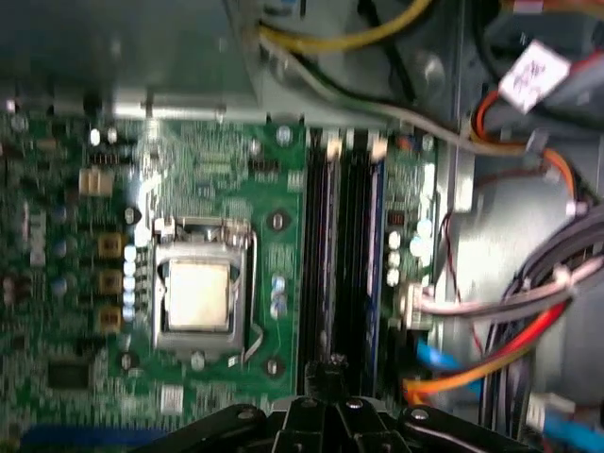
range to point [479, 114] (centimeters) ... 16.4
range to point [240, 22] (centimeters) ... 12.0
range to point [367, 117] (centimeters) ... 19.5
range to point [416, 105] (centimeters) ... 19.5
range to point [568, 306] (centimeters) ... 14.1
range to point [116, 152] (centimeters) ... 18.8
